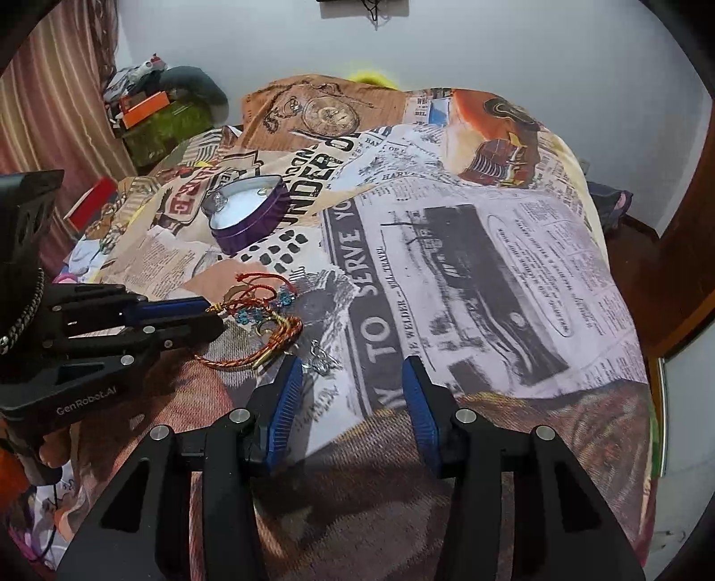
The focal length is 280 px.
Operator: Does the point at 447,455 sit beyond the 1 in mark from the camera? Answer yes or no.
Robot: Yes.
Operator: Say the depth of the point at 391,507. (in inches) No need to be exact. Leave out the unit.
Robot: 3
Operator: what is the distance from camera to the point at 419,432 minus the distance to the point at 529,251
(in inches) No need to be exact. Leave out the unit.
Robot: -5
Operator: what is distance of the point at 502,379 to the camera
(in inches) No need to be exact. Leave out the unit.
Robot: 5
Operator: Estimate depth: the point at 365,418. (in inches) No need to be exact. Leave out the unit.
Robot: 4
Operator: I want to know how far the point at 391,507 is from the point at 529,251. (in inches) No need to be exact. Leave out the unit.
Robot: 9
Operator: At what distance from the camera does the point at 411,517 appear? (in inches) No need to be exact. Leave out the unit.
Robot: 3
